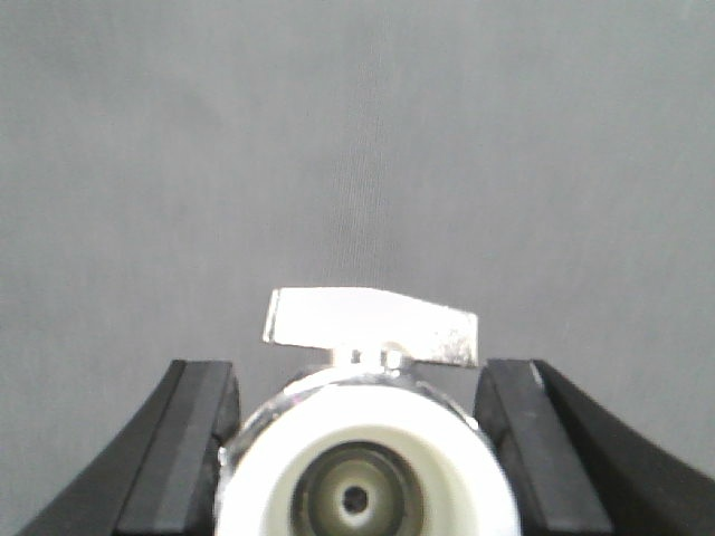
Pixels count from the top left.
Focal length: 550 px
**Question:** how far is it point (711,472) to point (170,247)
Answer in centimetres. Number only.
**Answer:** 42.6

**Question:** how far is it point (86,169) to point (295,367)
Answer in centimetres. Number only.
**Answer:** 27.3

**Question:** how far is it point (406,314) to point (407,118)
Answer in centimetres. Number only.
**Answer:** 44.7

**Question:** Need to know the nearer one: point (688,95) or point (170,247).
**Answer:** point (170,247)

